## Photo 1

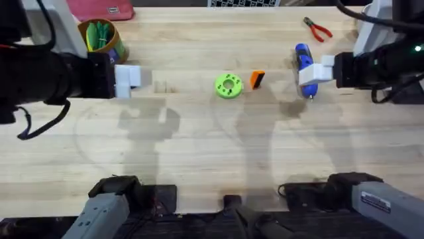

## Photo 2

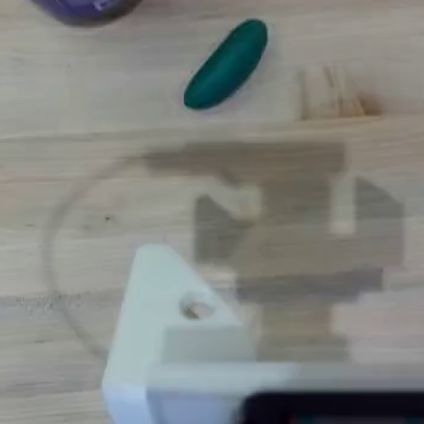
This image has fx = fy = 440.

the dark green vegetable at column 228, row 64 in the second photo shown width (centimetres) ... 3.7
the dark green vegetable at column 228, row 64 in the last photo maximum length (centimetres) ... 9.7
